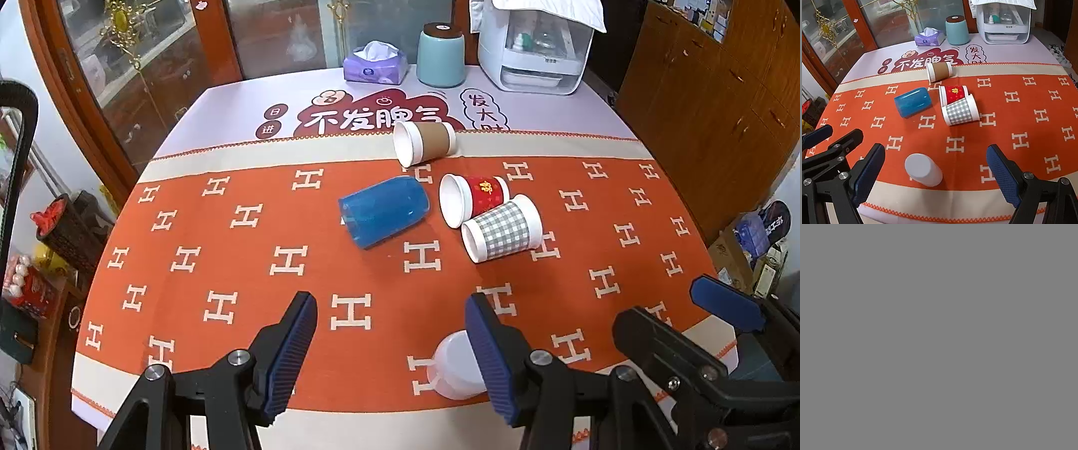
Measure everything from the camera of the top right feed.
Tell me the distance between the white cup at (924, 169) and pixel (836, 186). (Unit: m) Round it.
0.20 meters or so.
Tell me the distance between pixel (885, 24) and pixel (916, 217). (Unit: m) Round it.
0.98 meters or so.
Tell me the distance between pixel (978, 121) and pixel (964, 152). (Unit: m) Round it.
0.10 meters or so.
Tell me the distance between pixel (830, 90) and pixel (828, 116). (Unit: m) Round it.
0.94 meters or so.
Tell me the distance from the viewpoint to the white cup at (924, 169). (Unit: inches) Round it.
That's 10 inches.
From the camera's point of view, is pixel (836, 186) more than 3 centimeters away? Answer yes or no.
yes
